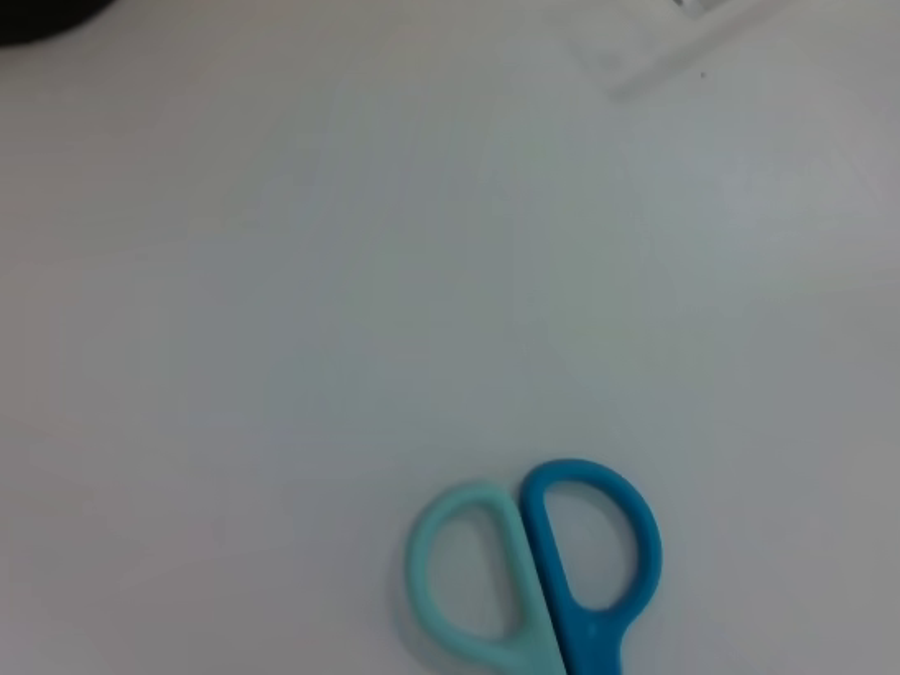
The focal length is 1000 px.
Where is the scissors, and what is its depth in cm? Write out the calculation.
Pixel: (565, 637)
Edges: (405, 567), (660, 567)
Span in pixels = 660 - 405 = 255 px
Actual span ≈ 5.2 cm
Depth = focal length × actual span / span in pixels = 1000 × 5.2 / 255 = 20.4 cm
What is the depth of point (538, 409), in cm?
21.7
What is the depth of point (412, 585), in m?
0.202
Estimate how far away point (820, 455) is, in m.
0.218
